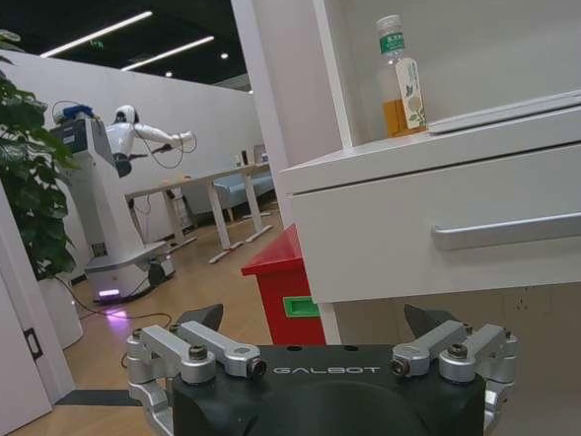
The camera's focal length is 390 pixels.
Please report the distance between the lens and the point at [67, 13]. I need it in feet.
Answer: The point at [67, 13] sits about 18.6 ft away.
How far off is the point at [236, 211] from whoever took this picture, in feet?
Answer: About 17.2 ft from the camera.
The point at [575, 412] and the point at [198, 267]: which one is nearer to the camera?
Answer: The nearer one is the point at [575, 412].
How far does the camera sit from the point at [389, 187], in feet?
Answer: 1.2 ft from the camera.
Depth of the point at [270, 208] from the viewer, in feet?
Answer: The depth is 16.9 ft.
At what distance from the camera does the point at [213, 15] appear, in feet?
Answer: The camera is 20.5 ft from the point at [213, 15].
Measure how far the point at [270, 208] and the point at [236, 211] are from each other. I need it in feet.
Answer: Somewhere around 1.6 ft.
